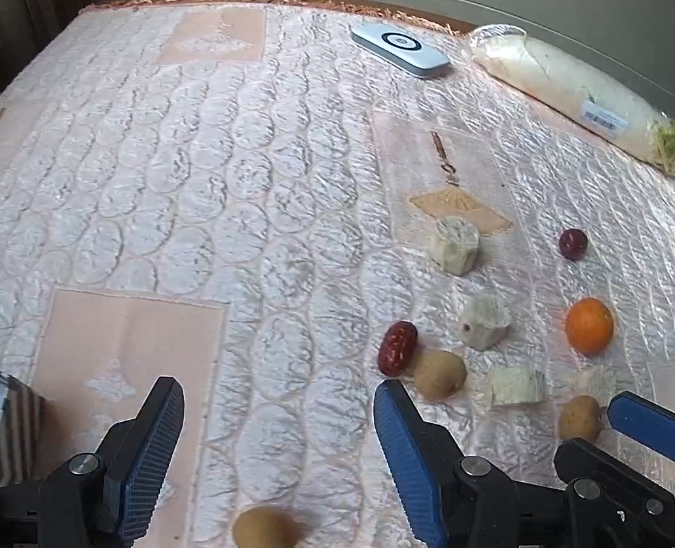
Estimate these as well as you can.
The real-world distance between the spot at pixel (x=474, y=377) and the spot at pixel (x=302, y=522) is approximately 11 cm.
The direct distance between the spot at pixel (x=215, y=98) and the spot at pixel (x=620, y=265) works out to 36 cm.
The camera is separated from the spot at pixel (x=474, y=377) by 20 cm.
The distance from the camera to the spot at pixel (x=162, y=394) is 10 cm.
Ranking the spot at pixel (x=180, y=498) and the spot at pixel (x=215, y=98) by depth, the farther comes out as the spot at pixel (x=215, y=98).
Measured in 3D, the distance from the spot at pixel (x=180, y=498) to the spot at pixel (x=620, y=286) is 33 cm.
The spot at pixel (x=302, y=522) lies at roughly 15 cm from the camera.
